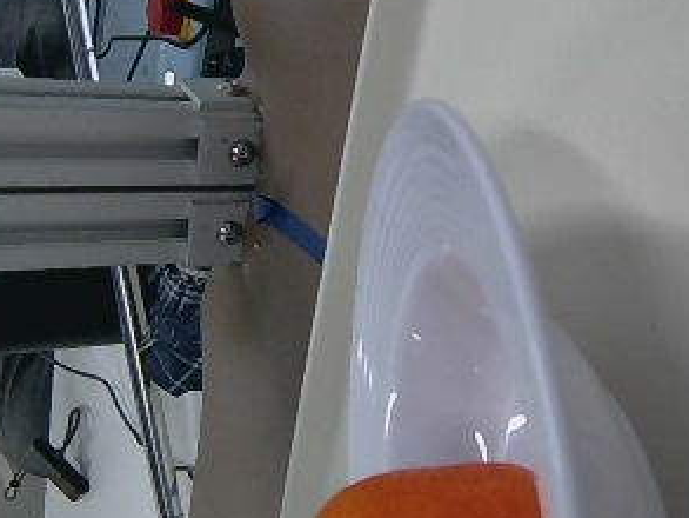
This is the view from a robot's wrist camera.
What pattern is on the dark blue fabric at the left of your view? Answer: plaid
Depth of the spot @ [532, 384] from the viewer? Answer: The spot @ [532, 384] lies at roughly 15.3cm from the camera.
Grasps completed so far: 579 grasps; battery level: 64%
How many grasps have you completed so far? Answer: 579 grasps
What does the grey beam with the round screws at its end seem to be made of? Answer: metal, likely aluminium
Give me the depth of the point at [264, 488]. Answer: The distance from the camera to the point at [264, 488] comes out to 43.6cm.
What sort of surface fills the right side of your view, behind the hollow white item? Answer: a plain, off-white flat surface
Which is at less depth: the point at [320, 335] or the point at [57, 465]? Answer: Of the point at [320, 335] and the point at [57, 465], the lower depth value goes to the point at [320, 335].
